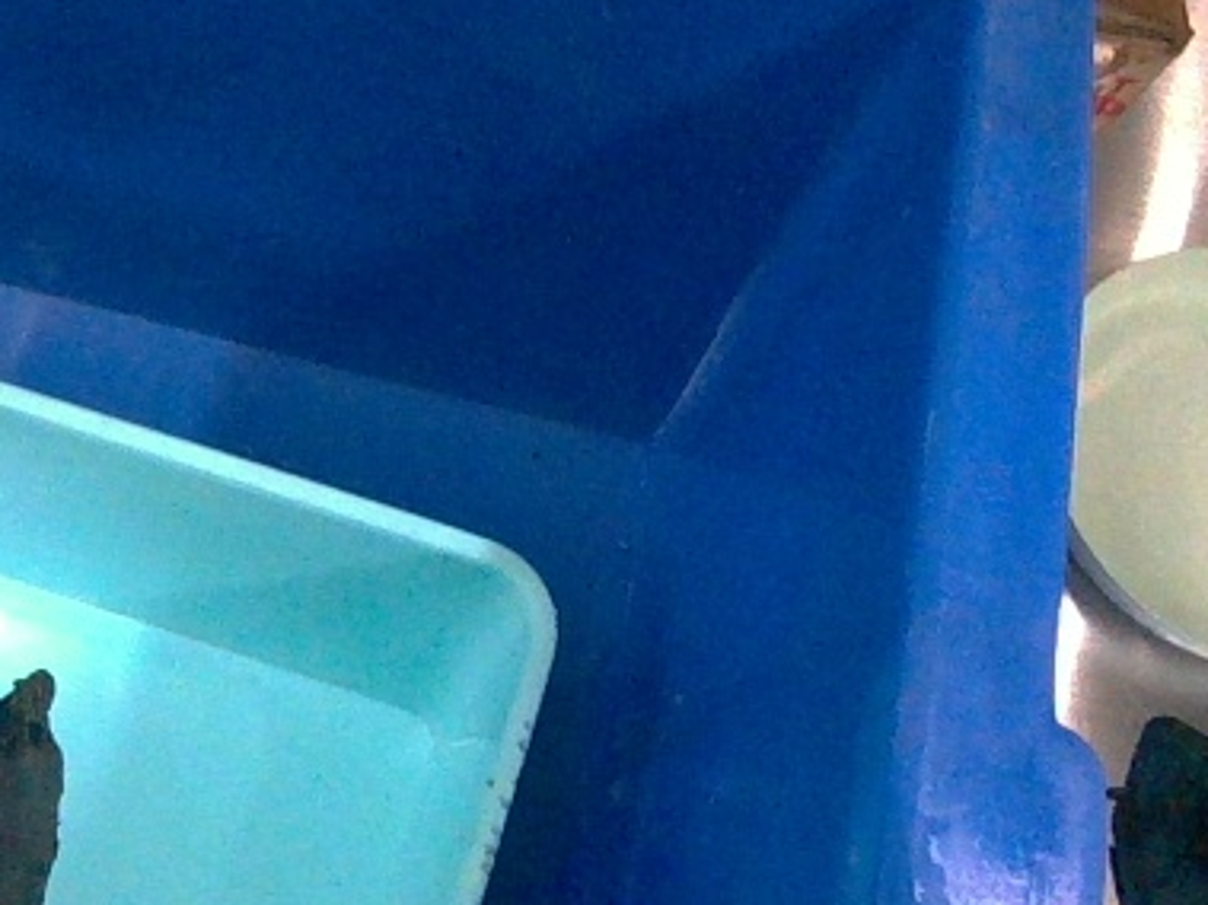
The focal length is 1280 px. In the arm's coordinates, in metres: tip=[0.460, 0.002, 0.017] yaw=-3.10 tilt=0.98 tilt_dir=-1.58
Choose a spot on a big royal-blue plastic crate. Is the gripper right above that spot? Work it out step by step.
Big royal-blue plastic crate: at (932, 616)
Spot straight below the gripper: (498, 870)
Gap right in the image ≈ 0.038 m
Gap up in the image ≈ 0.017 m
Image right, in the arm's axes = (cos(yaw), sin(yaw)) = (cos(-3.10), sin(-3.10)) = (-0.999, -0.042)
Image up, in the arm's axes = (-sin(yaw), cos(yaw)) = (0.042, -0.999)
Move = gap right × image right + gap up × image up = 0.038 × (-0.999, -0.042) + 0.017 × (0.042, -0.999) = (-0.037, -0.019) m
New position = tip + move = (0.460, 0.002) + (-0.037, -0.019) = (0.423, -0.017) m
Length of the move = √((-0.037)² + (-0.019)²) = 0.042 m
Lined up (within 0.02 m)? 0.042 ≥ 0.02, so no
